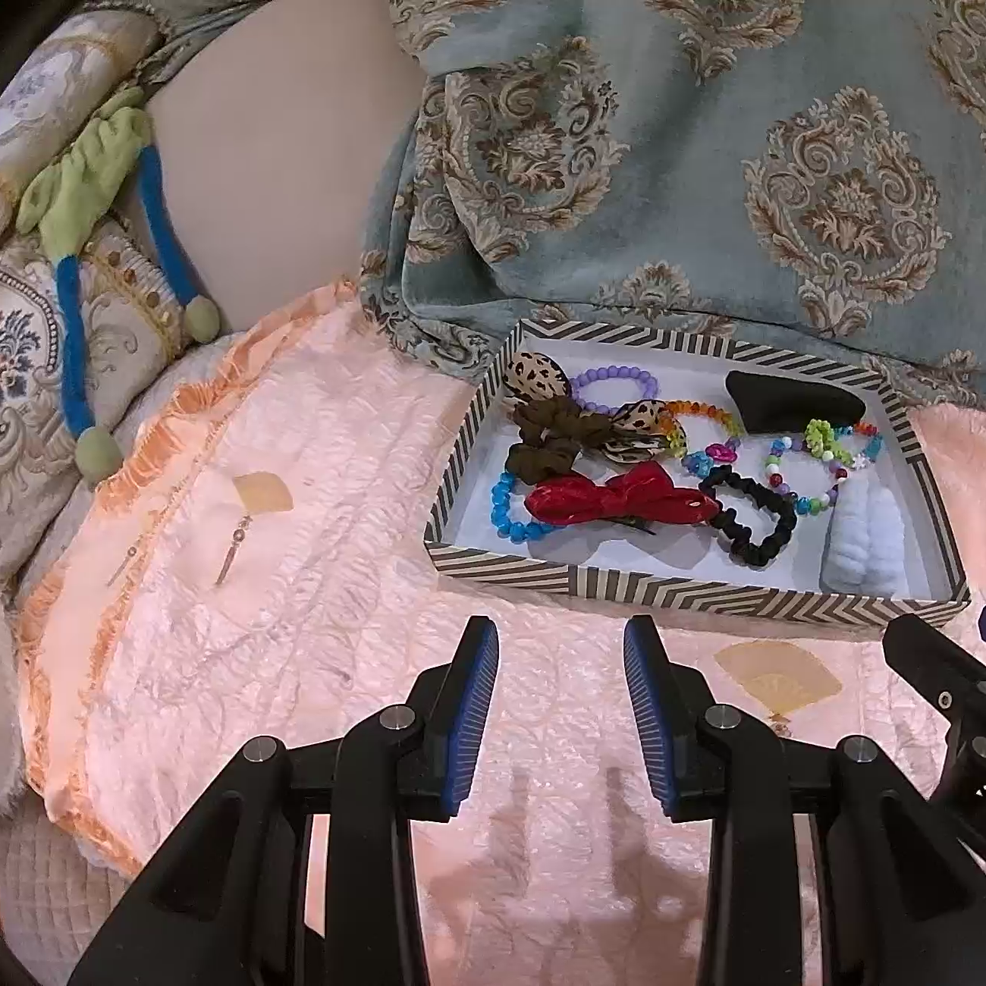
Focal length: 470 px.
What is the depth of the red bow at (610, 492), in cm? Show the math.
Physical span ≈ 9.7 cm
Edges: (528, 494), (700, 491)
Apparent span = √((700 − 528)² + (494 − 491)²) = 172 px
Depth = focal length × physical span / apparent span = 470 × 9.7 / 172 = 26.5 cm
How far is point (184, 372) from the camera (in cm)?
47.0
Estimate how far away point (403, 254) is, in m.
0.383
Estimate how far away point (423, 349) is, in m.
0.389
